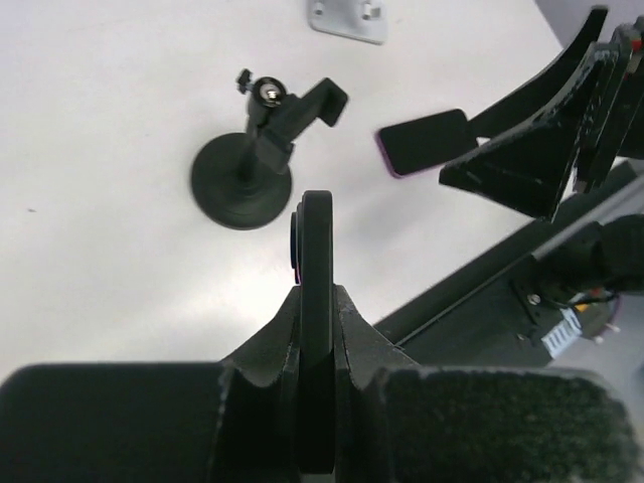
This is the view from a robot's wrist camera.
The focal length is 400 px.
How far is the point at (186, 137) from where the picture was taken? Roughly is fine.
44 cm
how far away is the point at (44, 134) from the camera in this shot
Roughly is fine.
39 cm
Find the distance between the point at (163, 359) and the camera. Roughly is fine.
38 cm
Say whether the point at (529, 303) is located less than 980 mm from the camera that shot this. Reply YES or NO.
YES
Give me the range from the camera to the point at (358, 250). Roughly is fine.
47 cm
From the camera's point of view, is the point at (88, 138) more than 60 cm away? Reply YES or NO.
NO
